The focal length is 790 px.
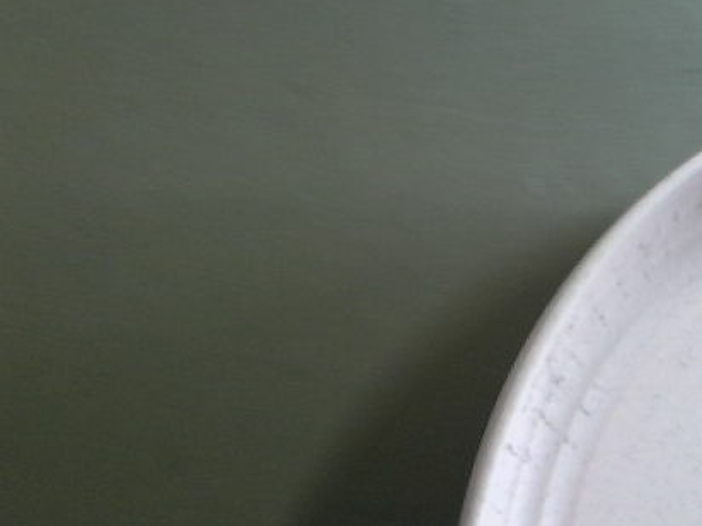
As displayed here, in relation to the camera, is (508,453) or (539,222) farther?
(539,222)

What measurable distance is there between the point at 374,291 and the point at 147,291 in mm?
50

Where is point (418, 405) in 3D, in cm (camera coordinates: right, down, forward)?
(1.6, 3.4, 18.7)

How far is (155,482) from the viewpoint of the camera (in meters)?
0.177

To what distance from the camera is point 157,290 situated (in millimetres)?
175

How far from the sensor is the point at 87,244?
172 millimetres

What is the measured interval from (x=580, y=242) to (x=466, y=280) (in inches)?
1.22

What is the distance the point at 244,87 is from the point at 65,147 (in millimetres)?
40

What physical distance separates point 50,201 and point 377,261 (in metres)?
0.072

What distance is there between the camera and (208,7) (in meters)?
0.174

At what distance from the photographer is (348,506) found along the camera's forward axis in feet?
0.606

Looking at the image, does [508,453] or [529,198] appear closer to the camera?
[508,453]

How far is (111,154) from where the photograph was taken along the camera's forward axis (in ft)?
0.565

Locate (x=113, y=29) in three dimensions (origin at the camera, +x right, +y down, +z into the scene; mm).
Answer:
(-51, -50, 171)

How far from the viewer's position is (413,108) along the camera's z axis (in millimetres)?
183

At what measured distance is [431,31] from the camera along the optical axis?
0.183 m

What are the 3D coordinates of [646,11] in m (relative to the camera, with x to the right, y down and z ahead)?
(0.074, -0.063, 0.193)

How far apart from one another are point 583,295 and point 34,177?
120 millimetres

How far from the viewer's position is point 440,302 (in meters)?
0.187

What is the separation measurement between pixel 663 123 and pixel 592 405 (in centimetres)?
7.4
